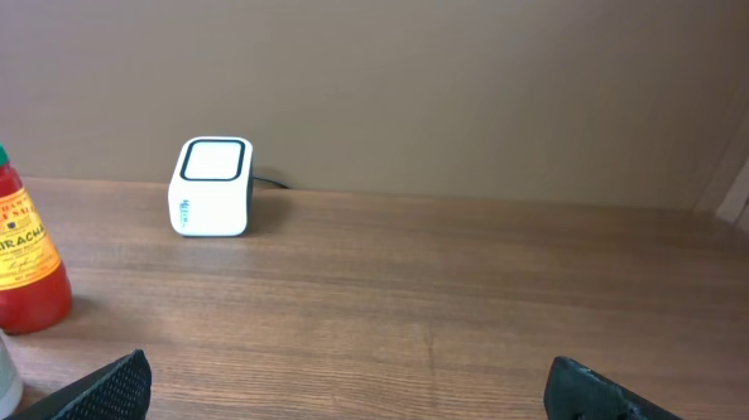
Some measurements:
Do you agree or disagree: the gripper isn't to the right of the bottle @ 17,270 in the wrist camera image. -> disagree
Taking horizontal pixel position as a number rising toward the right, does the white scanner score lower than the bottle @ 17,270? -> no
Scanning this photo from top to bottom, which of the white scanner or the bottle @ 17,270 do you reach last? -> the bottle
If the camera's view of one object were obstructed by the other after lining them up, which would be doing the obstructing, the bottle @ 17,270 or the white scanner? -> the bottle
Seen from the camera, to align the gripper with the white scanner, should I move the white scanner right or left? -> right
